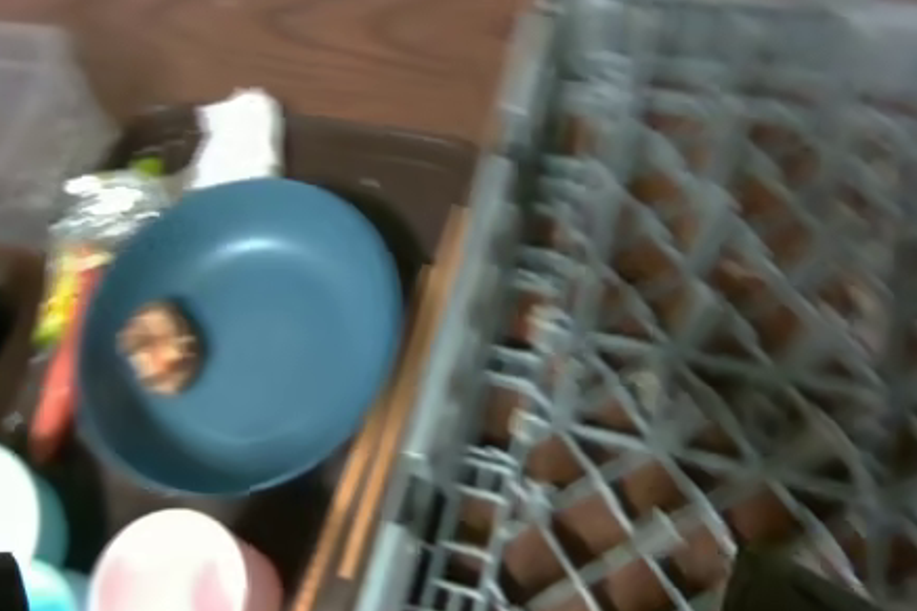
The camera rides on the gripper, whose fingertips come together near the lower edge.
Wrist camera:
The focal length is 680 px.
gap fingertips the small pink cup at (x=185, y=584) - 25.0cm.
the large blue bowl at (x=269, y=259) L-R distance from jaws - Left by 7.5cm.
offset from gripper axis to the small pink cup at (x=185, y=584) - Left by 9.1cm / down by 15.7cm.
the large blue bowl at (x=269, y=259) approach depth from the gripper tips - 37.2cm.
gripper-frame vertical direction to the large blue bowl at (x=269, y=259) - Down.
